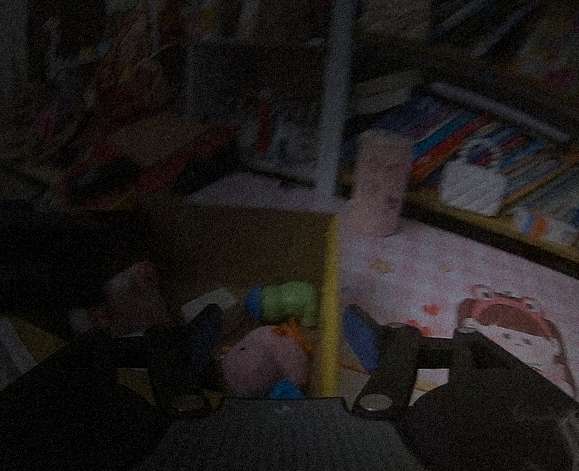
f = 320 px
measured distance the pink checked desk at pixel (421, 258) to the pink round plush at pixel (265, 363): 33.6 cm
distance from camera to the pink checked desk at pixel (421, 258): 47.6 cm
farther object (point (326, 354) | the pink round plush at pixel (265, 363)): the pink round plush at pixel (265, 363)
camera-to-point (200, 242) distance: 35.9 cm
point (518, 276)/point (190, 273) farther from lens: point (518, 276)
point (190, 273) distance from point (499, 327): 41.9 cm
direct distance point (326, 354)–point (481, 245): 49.1 cm
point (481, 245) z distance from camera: 52.7 cm
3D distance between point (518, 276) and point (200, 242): 51.6 cm
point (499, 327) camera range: 34.9 cm
